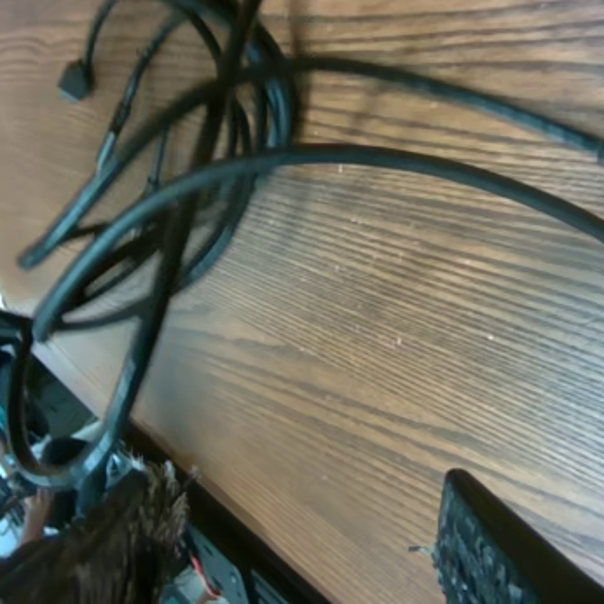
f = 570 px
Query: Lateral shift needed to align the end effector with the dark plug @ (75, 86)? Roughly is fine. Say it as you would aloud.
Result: Left one hundred forty-five millimetres.
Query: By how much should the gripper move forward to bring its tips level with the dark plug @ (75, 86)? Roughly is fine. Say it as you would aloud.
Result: Two hundred eighty-eight millimetres.
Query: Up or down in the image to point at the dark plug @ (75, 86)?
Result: Up.
